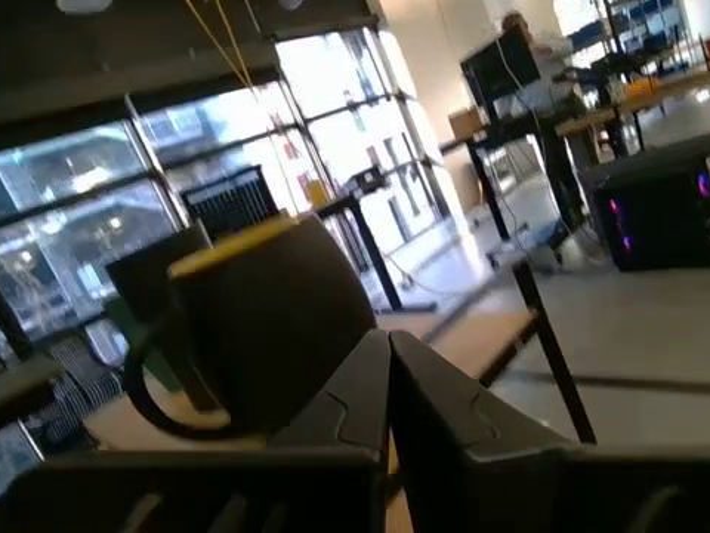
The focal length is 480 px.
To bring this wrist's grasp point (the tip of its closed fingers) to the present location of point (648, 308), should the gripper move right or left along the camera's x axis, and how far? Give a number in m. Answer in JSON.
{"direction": "right", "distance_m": 1.405}

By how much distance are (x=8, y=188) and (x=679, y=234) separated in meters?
4.315

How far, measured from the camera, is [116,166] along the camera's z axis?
3.827m

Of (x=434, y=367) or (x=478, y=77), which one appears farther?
(x=478, y=77)

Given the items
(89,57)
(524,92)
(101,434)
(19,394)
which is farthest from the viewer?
(89,57)

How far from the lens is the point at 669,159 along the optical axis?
2.589 metres

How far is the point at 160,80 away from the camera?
4078mm

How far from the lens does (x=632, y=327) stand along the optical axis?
2231 millimetres

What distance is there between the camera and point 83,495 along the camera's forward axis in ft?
0.117

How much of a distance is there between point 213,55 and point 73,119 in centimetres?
141.1

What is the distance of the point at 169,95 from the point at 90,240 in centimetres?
142.3

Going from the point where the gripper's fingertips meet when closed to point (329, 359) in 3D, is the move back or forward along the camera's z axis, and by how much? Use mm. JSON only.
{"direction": "forward", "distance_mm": 140}

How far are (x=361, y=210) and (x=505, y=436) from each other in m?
3.564

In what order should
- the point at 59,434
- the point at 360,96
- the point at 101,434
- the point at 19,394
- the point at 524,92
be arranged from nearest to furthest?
the point at 101,434
the point at 19,394
the point at 59,434
the point at 524,92
the point at 360,96

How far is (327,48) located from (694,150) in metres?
3.800

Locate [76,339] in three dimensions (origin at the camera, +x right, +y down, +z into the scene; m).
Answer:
(-2.110, 0.554, 3.582)

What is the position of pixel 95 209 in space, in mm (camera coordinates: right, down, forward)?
(-2030, -445, 3715)

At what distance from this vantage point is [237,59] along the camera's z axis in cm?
453.5

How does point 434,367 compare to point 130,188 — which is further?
point 130,188

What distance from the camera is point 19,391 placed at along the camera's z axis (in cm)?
92.1

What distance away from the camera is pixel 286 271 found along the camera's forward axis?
240 mm

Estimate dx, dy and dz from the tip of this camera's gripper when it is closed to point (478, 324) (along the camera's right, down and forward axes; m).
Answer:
(0.066, 0.016, 0.186)

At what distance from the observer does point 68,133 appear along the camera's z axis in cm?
362.9

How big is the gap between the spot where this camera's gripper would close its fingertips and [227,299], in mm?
140

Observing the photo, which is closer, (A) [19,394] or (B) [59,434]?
(A) [19,394]

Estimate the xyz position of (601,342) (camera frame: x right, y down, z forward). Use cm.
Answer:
(113.3, 35.1, 222.3)

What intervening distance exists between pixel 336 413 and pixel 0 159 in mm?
4208
